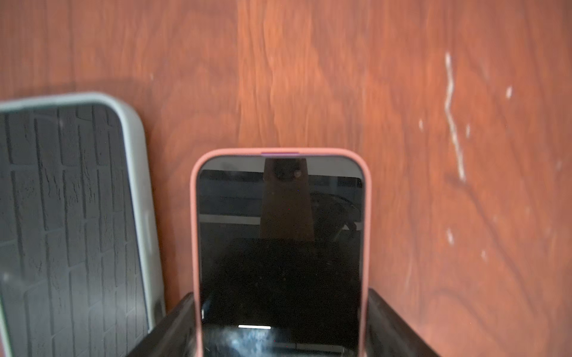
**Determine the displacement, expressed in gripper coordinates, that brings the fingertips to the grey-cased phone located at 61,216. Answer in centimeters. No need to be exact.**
The fingertips will meet the grey-cased phone located at 61,216 after a gripper-frame move of 10 centimeters left, 3 centimeters up and 1 centimeter forward.

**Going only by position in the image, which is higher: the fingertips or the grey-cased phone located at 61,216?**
The grey-cased phone located at 61,216 is higher in the image.

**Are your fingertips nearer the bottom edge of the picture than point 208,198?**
Yes.

